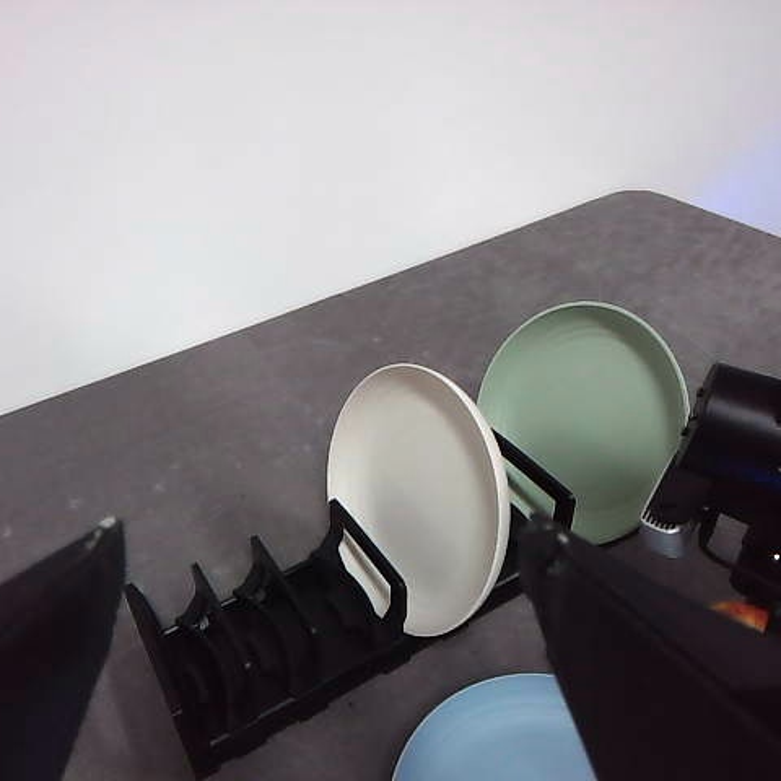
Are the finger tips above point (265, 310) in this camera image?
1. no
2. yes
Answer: 1.
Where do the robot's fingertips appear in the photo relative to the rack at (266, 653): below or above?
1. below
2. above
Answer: 2.
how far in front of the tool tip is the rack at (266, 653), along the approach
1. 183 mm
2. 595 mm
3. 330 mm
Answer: 3.
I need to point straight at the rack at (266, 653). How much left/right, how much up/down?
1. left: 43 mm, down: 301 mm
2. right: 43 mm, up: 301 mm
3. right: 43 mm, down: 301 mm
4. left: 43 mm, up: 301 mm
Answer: 1.
